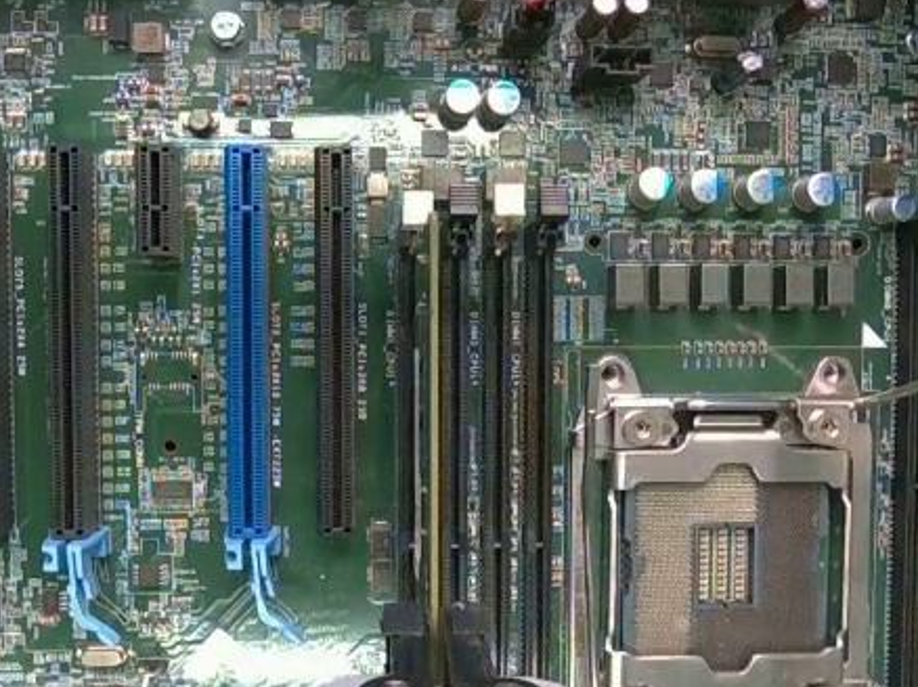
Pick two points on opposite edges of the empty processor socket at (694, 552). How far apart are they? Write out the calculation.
Physical span ≈ 7.2 cm
Edges: (589, 552), (870, 552)
Span in the image = 870 - 589 = 281 px
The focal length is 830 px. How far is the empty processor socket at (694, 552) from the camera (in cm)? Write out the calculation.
Distance from the camera = focal length · physical span / span in the image = 830 · 7.2 / 281 = 21.3 cm
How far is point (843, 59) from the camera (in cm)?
20.3
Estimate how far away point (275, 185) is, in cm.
19.7
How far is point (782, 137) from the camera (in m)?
0.203
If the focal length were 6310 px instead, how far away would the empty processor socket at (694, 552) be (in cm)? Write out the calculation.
Distance from the camera = focal length · physical span / span in the image = 6310 · 7.2 / 281 = 161.7 cm
